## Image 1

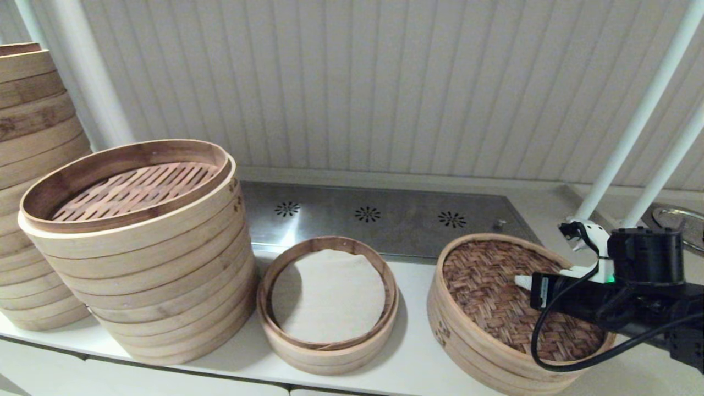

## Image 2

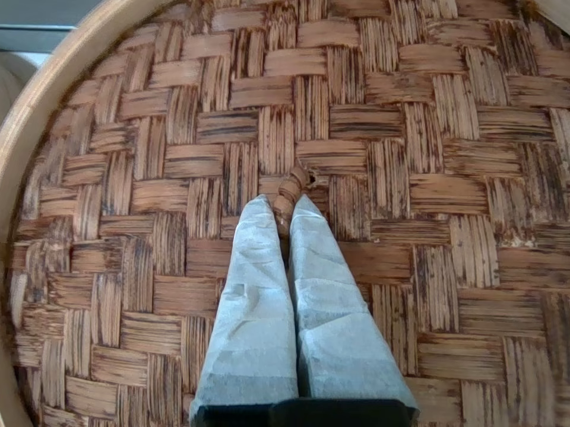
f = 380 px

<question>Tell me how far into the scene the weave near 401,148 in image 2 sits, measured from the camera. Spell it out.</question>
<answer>sixteen centimetres</answer>
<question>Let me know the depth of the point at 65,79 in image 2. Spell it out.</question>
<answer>twenty centimetres</answer>
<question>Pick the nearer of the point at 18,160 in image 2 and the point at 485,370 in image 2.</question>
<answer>the point at 485,370 in image 2</answer>
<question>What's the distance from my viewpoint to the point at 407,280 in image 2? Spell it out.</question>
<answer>fifteen centimetres</answer>
